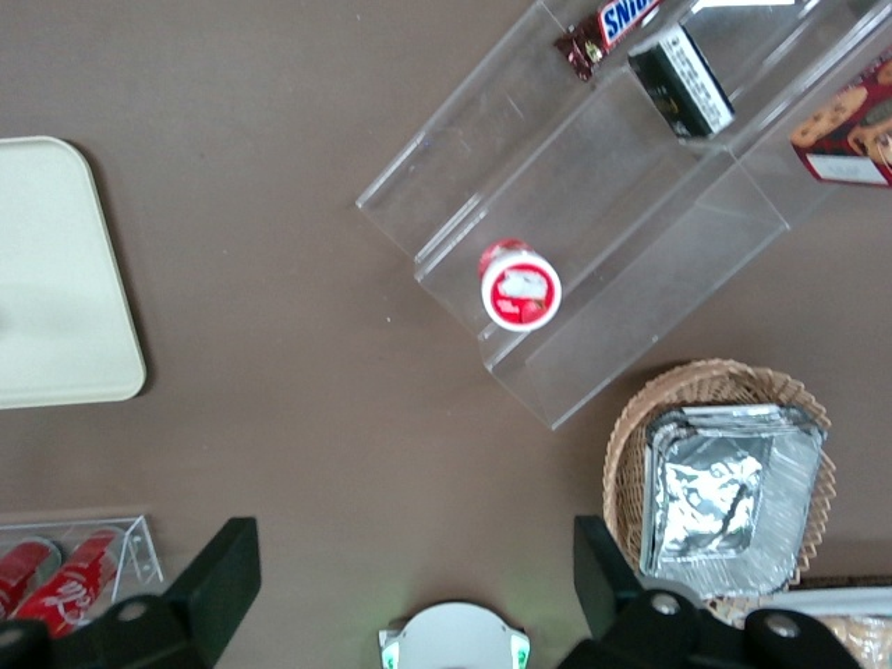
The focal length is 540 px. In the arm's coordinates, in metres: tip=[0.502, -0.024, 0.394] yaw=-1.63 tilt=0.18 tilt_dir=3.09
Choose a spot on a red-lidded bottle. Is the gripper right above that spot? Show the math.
Red-lidded bottle: at (521, 283)
Going straight down, the gripper lands at: (442, 265)
Error right in the picture ≈ 0.057 m
Error up in the picture ≈ 0.018 m (measured parallel to the ground, though from here the point appears below the landing spot)
Picture right, in the arm's axes = (cos(yaw), sin(yaw)) = (cos(-1.63), sin(-1.63)) = (-0.059, -0.998)
Picture up, in the arm's axes = (-sin(yaw), cos(yaw)) = (0.998, -0.059)
Move = error right × picture right + error up × picture up = 0.057 × (-0.059, -0.998) + 0.018 × (0.998, -0.059) = (0.015, -0.058) m
Target = tip + move = (0.502, -0.024) + (0.015, -0.058) = (0.517, -0.082) m
Length of the move = √(0.015² + (-0.058)²) = 0.060 m
Lined up (within 0.02 m)? 0.060 ≥ 0.02, so no
